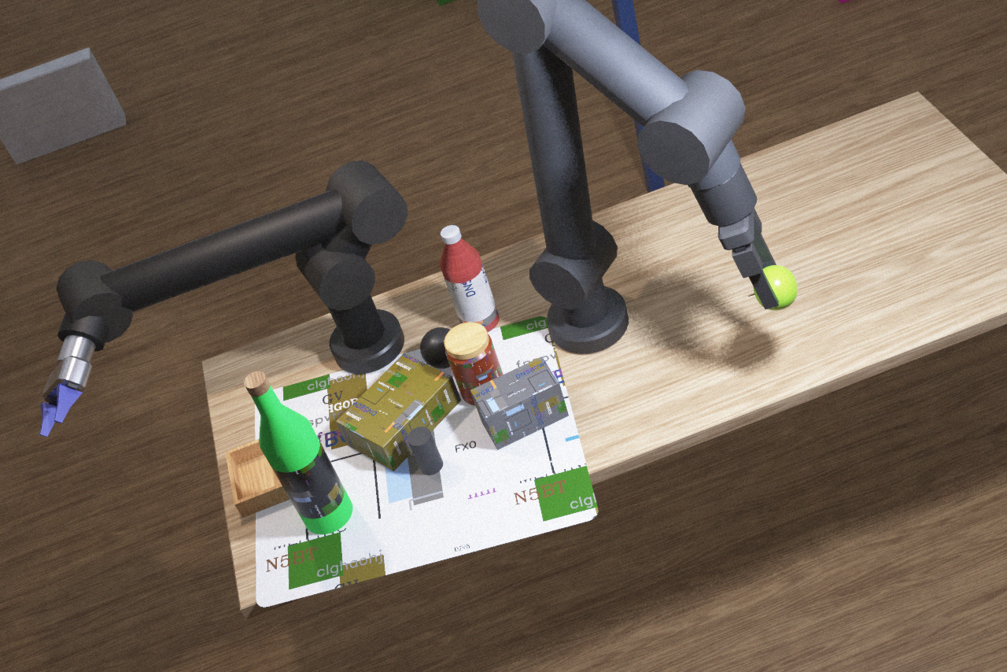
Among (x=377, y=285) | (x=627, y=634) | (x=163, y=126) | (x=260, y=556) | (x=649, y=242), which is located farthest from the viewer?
(x=163, y=126)

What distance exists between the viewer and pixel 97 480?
117.74 inches

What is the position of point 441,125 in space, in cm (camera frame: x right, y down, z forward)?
(-18.8, -63.9, 371.2)

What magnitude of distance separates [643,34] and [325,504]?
2471 mm

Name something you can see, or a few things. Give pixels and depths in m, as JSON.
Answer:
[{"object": "ball", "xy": [435, 348], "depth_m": 1.930}, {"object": "tray", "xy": [252, 480], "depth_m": 1.897}]

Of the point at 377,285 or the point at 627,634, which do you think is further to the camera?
the point at 377,285

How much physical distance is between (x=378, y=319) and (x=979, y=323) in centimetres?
92.6

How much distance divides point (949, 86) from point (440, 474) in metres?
2.148

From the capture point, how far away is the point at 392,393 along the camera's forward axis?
6.172 feet

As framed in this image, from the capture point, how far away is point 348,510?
180.0 cm

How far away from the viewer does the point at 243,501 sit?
72.08 inches

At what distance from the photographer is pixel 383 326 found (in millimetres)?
2018

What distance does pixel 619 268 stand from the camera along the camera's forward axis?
2047mm

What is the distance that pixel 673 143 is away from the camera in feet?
4.854

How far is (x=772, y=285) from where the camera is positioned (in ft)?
5.399

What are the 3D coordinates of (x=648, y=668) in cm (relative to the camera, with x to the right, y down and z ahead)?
(27.4, 62.8, 230.8)

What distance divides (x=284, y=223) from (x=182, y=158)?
220.3 centimetres

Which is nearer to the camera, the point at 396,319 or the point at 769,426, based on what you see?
the point at 396,319
